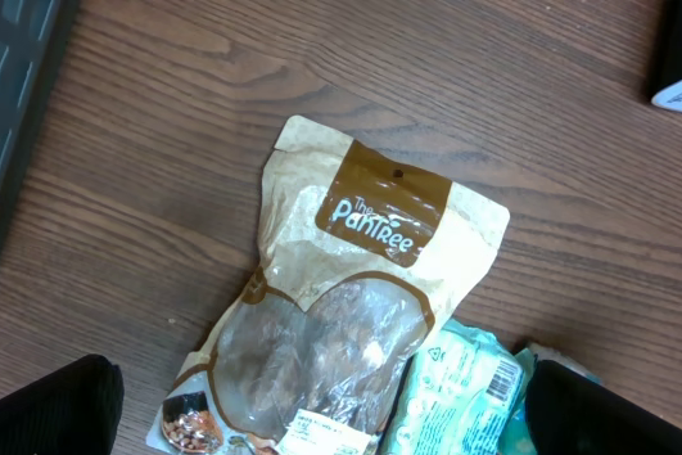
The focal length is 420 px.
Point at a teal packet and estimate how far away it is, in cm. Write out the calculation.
Pixel: (464, 379)
Endpoints: (404, 385), (505, 421)
Size in pixels = √((505 - 404)² + (421 - 385)²) = 107 px
Actual size ≈ 7.0 cm
Distance = focal length × actual size / size in pixels = 420 × 7.0 / 107 = 27.5 cm
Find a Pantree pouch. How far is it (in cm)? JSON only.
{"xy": [378, 235], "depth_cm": 25.1}
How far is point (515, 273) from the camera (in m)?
0.291
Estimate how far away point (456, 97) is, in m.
0.281
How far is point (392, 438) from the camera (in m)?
0.266
